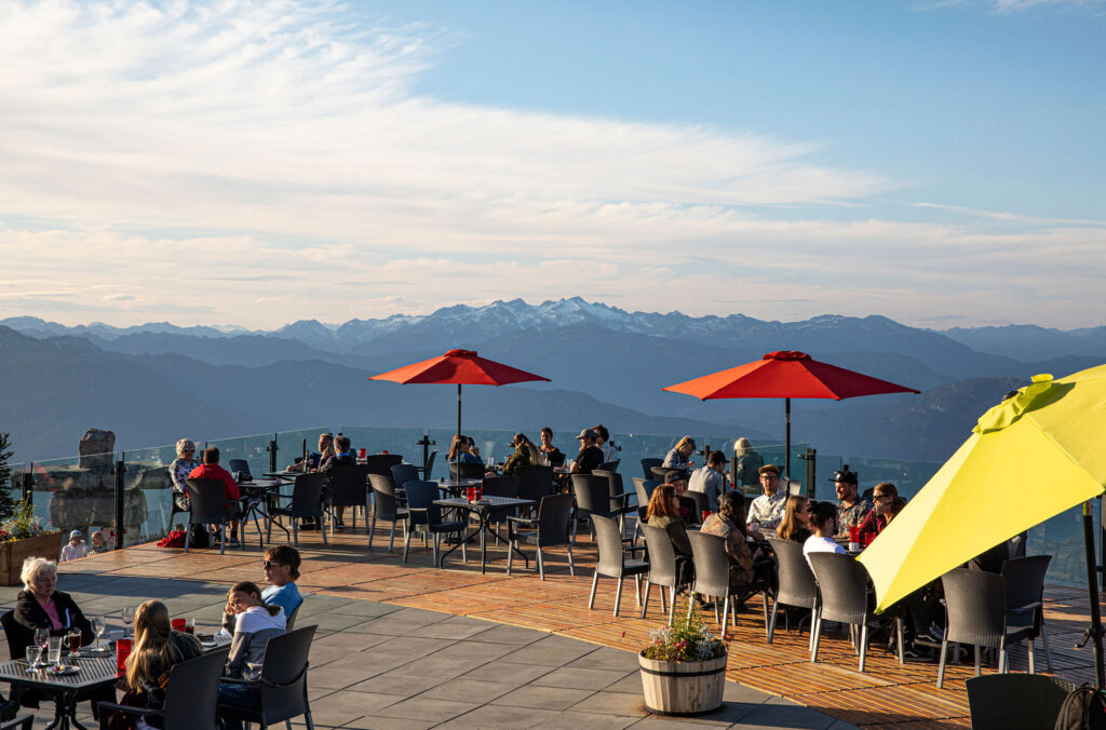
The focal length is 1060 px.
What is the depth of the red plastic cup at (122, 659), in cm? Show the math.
Opposite edges: (123, 638), (123, 675)
Real size ≈ 18.9 cm
Size in the image = 675 − 638 = 37 px
Depth = focal length × real size ÷ size in the image = 1060 × 18.9 ÷ 37 = 541.5 cm
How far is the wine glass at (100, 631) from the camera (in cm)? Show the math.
Opposite edges: (99, 615), (103, 650)
Real size ≈ 19.2 cm
Size in the image = √((103 − 99)² + (650 − 615)²) = 35 px
Depth = focal length × real size ÷ size in the image = 1060 × 19.2 ÷ 35 = 581.5 cm
